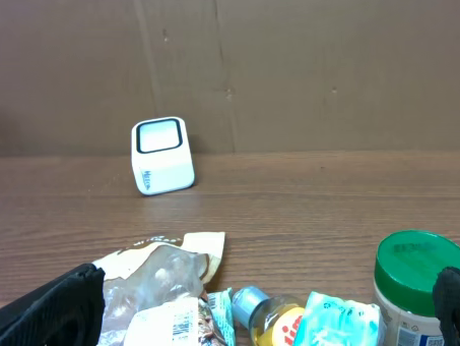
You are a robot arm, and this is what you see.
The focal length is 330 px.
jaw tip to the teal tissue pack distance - 14.0 cm.
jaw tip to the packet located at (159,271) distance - 23.5 cm.
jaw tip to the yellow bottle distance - 18.5 cm.
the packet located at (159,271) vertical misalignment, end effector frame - Down: 14.1 cm.
